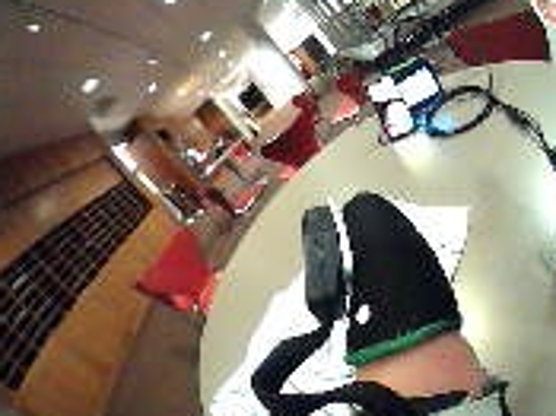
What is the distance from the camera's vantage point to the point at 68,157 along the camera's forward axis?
2907 millimetres

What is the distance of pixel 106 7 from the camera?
156.0 cm

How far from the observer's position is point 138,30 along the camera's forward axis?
2233 mm

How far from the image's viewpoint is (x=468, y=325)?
0.620ft

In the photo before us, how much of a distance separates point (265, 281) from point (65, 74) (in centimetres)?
319.6

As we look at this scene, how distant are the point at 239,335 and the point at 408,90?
0.632m

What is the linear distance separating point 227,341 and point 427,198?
0.423 m

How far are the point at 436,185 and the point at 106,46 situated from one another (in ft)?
11.101

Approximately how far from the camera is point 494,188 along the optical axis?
25.5 centimetres

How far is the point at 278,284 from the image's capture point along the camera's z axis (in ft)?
1.505

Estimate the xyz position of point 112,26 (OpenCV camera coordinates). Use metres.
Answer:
(-1.847, -1.897, 1.880)

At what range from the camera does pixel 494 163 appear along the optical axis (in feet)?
0.903

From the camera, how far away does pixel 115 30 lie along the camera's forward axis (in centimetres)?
196.1

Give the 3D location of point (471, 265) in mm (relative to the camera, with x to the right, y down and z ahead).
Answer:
(211, 71, 226)

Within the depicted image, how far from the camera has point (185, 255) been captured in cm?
144.9

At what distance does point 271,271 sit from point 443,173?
368mm

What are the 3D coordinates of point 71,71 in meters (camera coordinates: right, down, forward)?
(-2.383, -1.443, 1.963)
